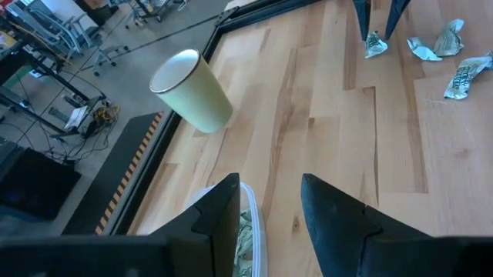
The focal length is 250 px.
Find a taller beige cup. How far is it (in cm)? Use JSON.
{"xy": [186, 85], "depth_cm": 36.1}
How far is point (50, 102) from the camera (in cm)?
332.4
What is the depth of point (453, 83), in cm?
28.1
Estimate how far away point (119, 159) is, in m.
2.190
